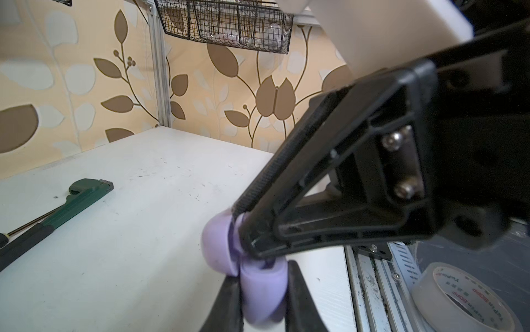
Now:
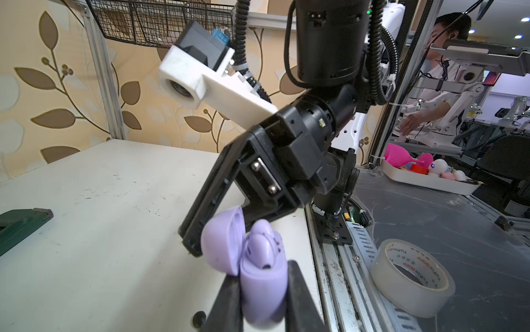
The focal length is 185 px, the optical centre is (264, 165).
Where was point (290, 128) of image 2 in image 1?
moved
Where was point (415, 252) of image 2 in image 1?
[470, 282]
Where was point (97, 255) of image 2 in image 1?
[147, 228]
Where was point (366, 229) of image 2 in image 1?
[407, 247]
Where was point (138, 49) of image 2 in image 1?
[190, 45]
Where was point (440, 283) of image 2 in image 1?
[502, 324]
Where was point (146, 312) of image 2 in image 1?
[186, 287]
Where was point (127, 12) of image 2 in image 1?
[185, 9]
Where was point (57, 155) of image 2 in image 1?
[117, 135]
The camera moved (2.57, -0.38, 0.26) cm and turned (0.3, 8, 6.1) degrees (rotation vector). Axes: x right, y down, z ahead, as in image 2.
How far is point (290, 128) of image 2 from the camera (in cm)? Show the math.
Same point in image 1: it moved, so can't triangulate
Estimated depth: about 12.1 cm
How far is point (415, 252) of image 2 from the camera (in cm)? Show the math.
Same point in image 1: (470, 282)
Lens distortion: small, but non-square pixels can throw off triangulation
Estimated depth: about 31.5 cm
